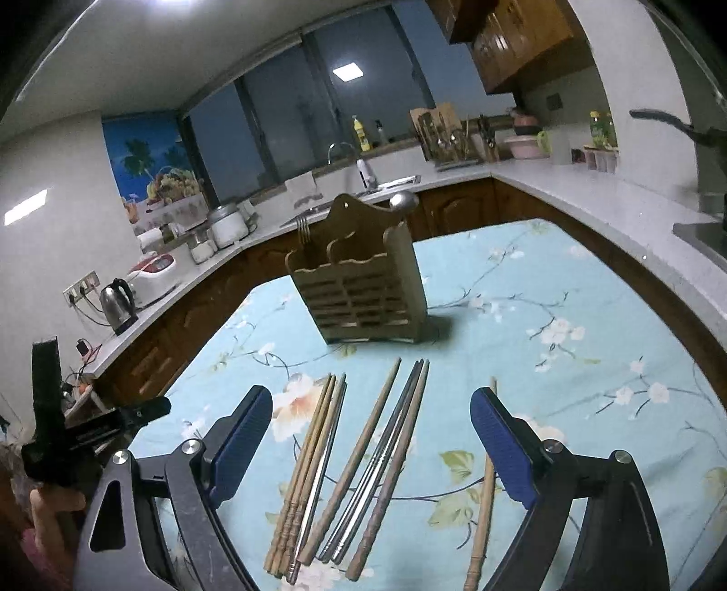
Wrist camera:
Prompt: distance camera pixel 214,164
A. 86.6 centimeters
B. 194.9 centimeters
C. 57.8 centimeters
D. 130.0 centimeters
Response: B.

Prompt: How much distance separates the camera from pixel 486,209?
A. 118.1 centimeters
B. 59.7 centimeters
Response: A.

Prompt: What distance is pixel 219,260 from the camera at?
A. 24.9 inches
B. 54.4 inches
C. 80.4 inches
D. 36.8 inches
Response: B.

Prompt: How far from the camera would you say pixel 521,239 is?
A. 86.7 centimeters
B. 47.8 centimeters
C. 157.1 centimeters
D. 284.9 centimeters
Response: B.

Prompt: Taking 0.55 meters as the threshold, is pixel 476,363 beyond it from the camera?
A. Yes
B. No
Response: B.

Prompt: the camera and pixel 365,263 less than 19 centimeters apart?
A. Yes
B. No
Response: B.

